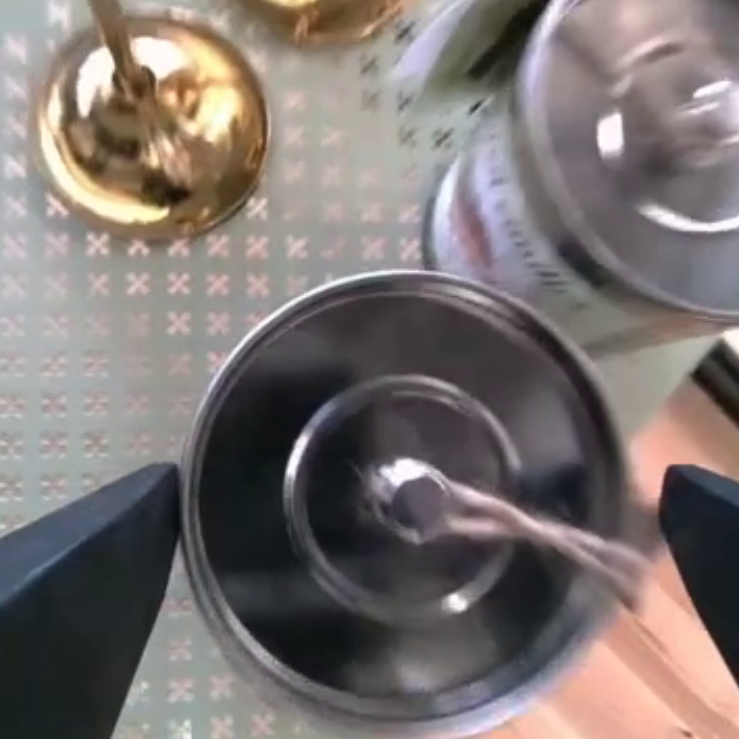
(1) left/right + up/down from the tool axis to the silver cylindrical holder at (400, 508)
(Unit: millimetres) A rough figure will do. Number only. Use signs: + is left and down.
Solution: (6, 0)
